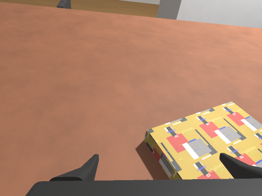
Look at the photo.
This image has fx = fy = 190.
Input: Which is nearer to the camera, would you say: point (187,12) or point (60,100)?
Output: Point (187,12) and point (60,100) differ in depth, and the closer of them is point (60,100).
Input: Give the depth of point (134,130) relative to the camera.
Output: Along the camera's viewing axis, point (134,130) is 10.5 inches out.
Input: Is point (224,60) further away from the camera than point (14,182)? Yes or no?
Output: yes
Input: Please tell me the depth of point (80,122) as seen from the camera.
Output: The scene depth at point (80,122) is 10.4 inches.
